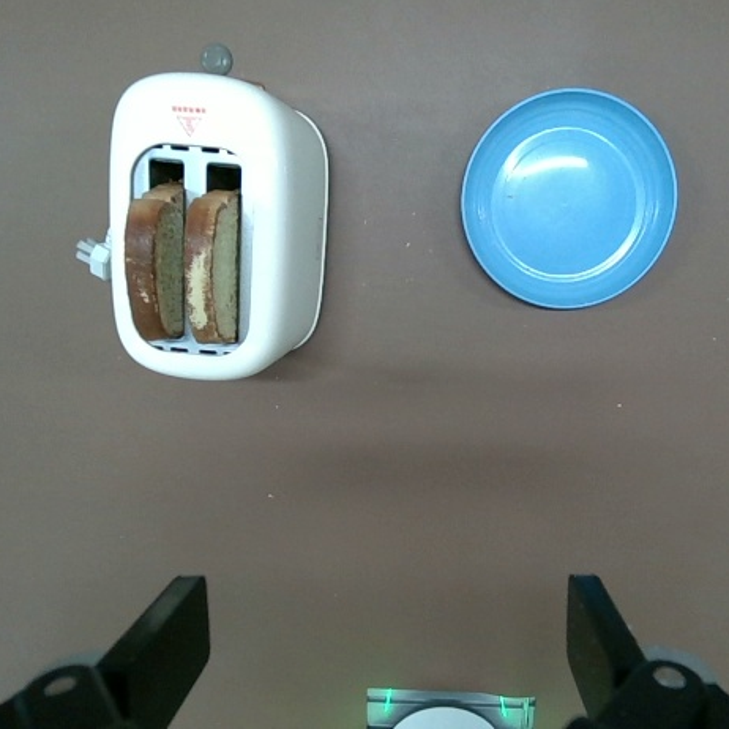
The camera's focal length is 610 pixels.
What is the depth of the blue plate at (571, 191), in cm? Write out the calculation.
Actual size ≈ 19.8 cm
Edge pixels: (569, 89), (569, 308)
Apparent size = 308 - 89 = 219 px
Distance = focal length * actual size / apparent size = 610 * 19.8 / 219 = 55.2 cm
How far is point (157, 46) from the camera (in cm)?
56.4
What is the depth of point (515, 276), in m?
0.59
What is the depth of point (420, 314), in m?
0.61
